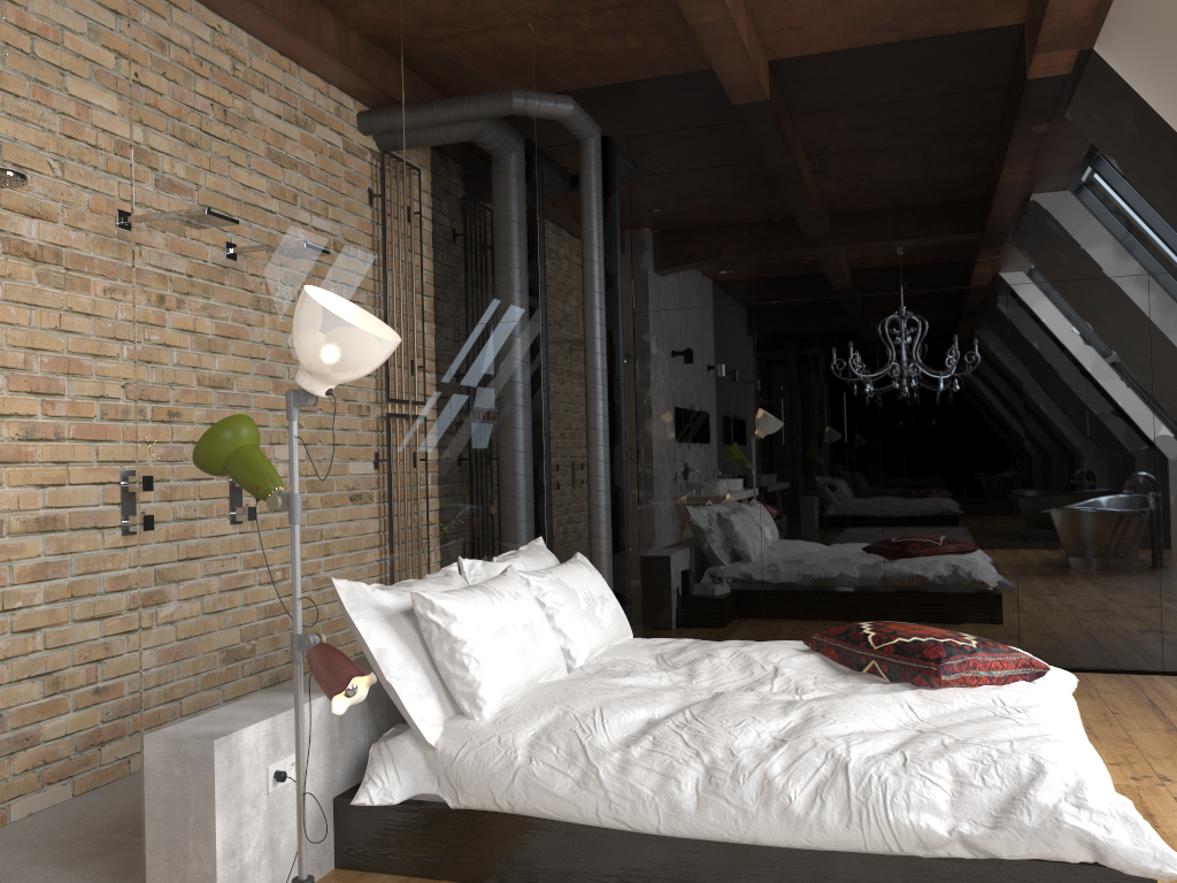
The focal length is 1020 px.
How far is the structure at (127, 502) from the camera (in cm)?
387.6
